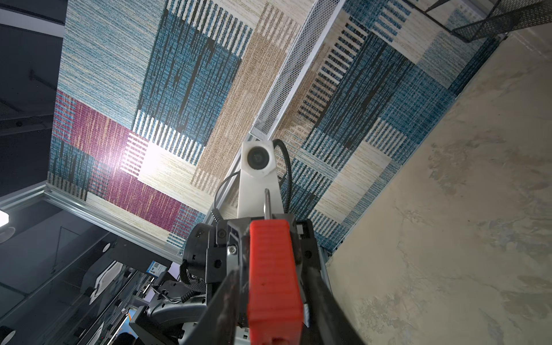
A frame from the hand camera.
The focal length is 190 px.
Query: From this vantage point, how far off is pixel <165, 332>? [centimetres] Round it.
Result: The camera is 37 centimetres from pixel <165, 332>.
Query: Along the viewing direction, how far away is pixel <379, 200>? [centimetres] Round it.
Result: 53 centimetres.
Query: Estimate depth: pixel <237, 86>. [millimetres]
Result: Pixel <237, 86> sits about 532 millimetres away.
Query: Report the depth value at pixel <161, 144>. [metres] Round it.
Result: I'd estimate 0.59 metres.
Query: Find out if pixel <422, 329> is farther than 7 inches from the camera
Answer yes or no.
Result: yes
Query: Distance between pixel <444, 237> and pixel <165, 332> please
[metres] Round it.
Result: Somewhere around 0.54 metres.
